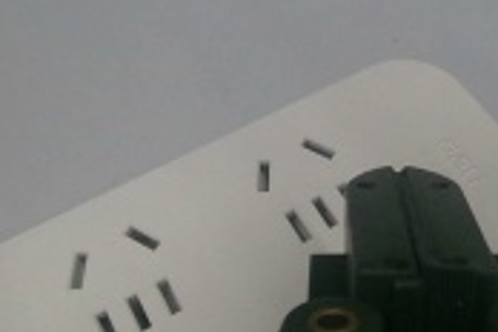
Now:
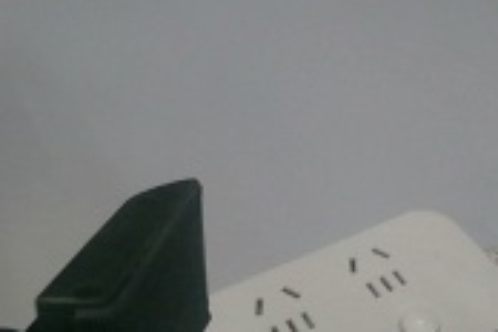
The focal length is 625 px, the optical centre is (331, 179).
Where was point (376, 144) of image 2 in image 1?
out of view
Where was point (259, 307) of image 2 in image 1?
[78, 272]
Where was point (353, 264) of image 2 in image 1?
[266, 174]
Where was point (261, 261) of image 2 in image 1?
[136, 154]
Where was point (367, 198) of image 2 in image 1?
[319, 34]
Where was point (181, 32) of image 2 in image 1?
out of view
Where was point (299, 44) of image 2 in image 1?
out of view
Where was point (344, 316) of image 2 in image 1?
[240, 283]
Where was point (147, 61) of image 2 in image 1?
out of view
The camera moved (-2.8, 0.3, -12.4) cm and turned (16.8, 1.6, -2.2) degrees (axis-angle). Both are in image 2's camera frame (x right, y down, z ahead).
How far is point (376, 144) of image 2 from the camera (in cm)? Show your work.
Match in image 1: out of view, so can't triangulate
Estimated depth ~ 35.9 cm
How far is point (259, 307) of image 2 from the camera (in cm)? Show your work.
Match in image 1: (78, 272)
Lens distortion: small
Without the rotation = (78, 272) rotated by (-16.8, -1.6, 2.2) degrees = (25, 465)
Parallax in x = 25 - 259 = -234 px
Pixels from centre = 25 - 331 = -306 px
Depth = (focal length * move right - pixels from centre * move ahead) / parallax = (625 * (-2.8) - (-306) * (-12.4)) / (-234) = (-1750 - 3794.4) / (-234) = -5544.4 / (-234) = 23.7 cm
